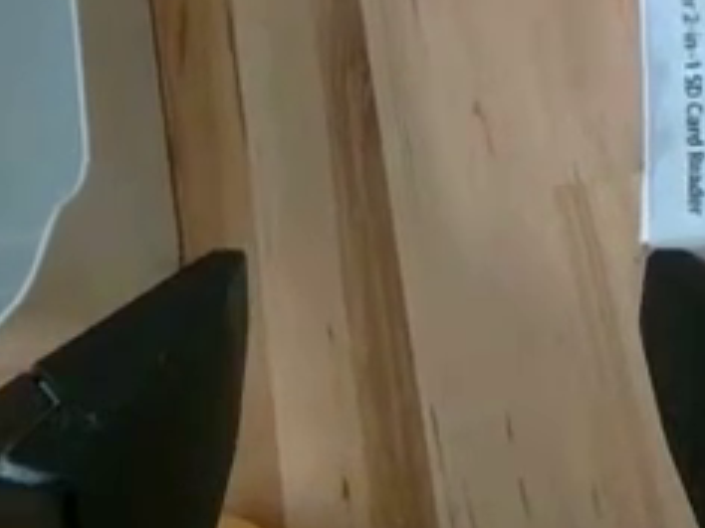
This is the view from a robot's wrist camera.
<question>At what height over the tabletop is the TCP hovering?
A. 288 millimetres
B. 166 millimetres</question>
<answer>B.</answer>
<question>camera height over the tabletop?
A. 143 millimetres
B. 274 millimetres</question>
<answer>B.</answer>
